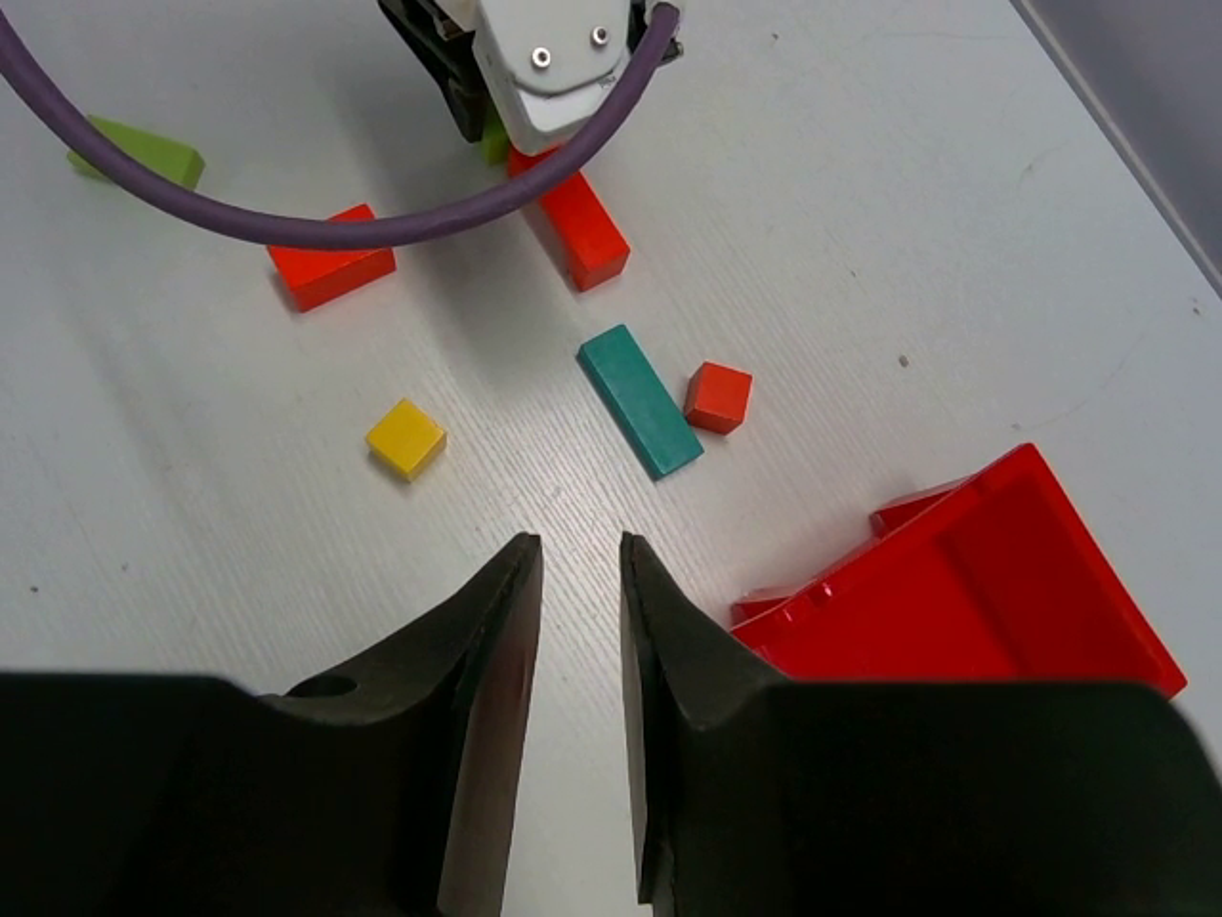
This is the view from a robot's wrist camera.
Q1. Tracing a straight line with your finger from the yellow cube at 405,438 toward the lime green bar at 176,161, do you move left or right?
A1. Left.

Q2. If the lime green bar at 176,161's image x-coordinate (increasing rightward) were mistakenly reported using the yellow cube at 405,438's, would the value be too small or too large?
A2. Too large.

